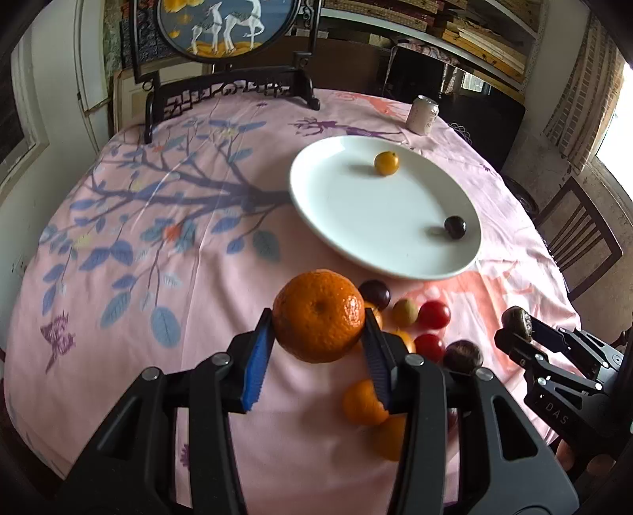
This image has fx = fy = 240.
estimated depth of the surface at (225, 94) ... 42.9 cm.
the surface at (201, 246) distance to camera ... 22.8 cm.
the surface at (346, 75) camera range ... 95.3 cm.
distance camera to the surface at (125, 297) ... 18.0 cm.
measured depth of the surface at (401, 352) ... 7.7 cm.
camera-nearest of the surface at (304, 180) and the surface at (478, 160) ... The surface at (304, 180).
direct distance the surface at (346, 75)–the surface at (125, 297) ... 123.1 cm.
